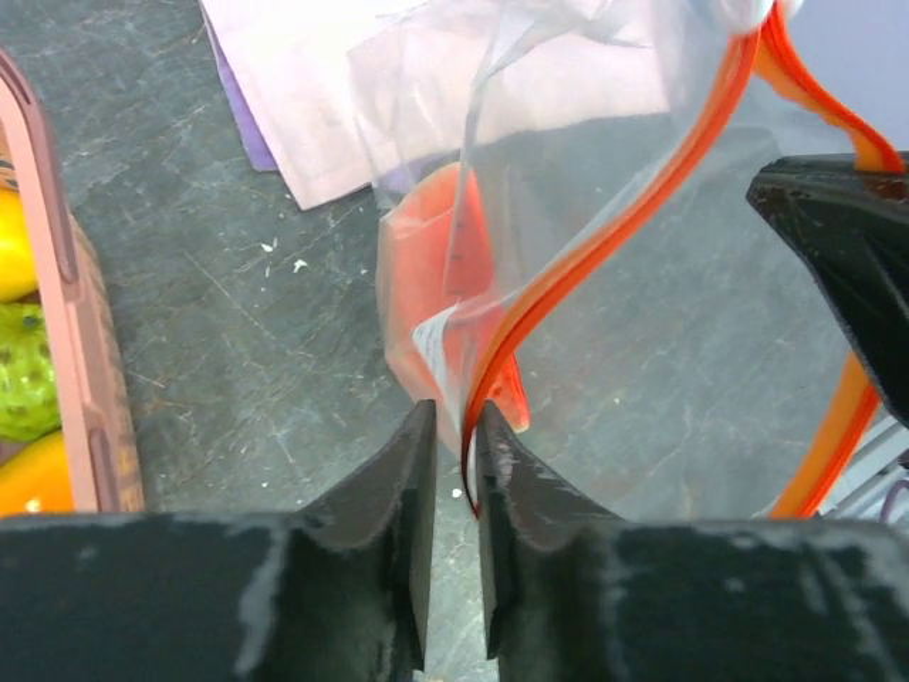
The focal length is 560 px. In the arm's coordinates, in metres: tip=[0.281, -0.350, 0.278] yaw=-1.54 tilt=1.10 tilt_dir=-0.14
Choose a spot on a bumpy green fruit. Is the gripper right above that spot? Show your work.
Bumpy green fruit: pixel (30, 411)
Going straight down, the gripper lands at: (342, 433)
Gap right in the picture ≈ -0.163 m
Gap up in the picture ≈ 0.009 m
Picture right, in the arm's axes = (cos(yaw), sin(yaw)) = (cos(-1.54), sin(-1.54)) = (0.031, -1.000)
Picture up, in the arm's axes = (-sin(yaw), cos(yaw)) = (1.000, 0.031)
Move = gap right * picture right + gap up * picture up = -0.163 * (0.031, -1.000) + 0.009 * (1.000, 0.031) = (0.004, 0.163) m
Goal = tip + move = (0.281, -0.350) + (0.004, 0.163) = (0.285, -0.187) m
Length of the move = sqrt(0.004^2 + 0.163^2) = 0.163 m
Lined up (within 0.02 m)? 0.163 >= 0.02, so no
